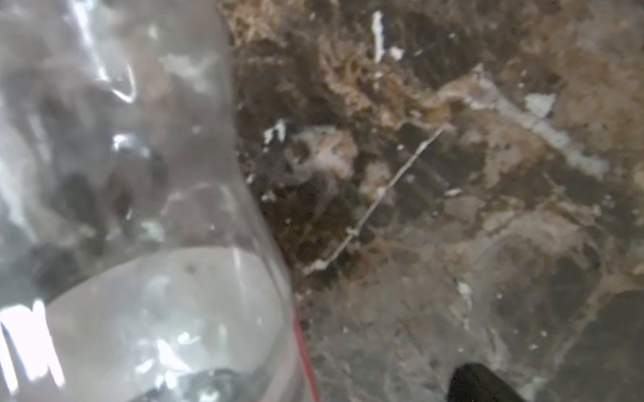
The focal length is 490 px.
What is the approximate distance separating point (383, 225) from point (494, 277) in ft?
0.103

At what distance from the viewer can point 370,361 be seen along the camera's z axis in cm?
13.6

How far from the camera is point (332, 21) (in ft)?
0.350

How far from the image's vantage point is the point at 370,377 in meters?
0.137

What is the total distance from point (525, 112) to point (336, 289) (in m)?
0.059

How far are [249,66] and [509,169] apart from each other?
6.6 cm

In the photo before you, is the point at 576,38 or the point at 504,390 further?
the point at 576,38

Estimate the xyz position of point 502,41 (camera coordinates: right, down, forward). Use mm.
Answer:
(40, -35, 118)

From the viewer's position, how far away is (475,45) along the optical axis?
117mm

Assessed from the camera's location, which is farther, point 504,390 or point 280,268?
point 280,268

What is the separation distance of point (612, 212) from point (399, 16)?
71mm

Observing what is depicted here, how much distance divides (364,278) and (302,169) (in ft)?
0.101

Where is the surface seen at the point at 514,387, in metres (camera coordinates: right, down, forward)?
(0.047, 0.043, 0.148)

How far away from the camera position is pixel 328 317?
12.9 cm

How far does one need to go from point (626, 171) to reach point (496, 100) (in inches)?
1.48

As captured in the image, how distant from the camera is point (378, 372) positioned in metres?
0.137

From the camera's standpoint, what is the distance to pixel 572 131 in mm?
129

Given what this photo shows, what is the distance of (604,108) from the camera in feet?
0.426

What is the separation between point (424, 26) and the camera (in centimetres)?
11.3

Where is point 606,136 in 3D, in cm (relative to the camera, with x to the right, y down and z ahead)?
(6.5, -1.6, 13.2)
